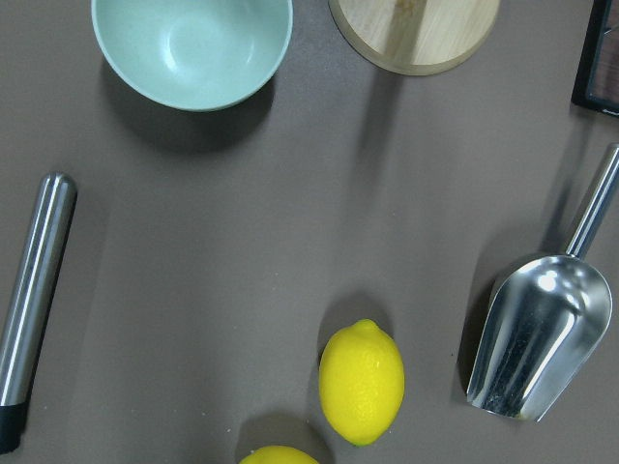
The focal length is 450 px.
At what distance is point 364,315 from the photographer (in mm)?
374

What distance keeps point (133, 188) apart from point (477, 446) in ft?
1.182

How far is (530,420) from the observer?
390 mm

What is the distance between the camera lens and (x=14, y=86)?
1.128ft

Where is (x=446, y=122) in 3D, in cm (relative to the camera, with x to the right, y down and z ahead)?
(11.6, -9.3, 38.3)

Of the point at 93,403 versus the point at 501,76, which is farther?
the point at 501,76

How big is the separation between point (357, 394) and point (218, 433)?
127 mm

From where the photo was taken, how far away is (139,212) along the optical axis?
355 millimetres

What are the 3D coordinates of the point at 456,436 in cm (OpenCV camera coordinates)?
(12.5, 17.7, 38.3)

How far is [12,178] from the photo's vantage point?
0.344 metres

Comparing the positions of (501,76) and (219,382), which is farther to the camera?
(501,76)

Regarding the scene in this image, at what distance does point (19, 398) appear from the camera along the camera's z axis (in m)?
0.329

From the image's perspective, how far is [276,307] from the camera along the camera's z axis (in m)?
0.366

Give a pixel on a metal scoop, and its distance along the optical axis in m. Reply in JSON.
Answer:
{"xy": [541, 338], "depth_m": 0.363}

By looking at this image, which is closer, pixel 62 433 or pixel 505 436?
pixel 62 433

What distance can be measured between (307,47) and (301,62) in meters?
0.013

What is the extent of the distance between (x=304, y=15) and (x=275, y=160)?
123 mm

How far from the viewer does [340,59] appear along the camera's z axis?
0.373 m
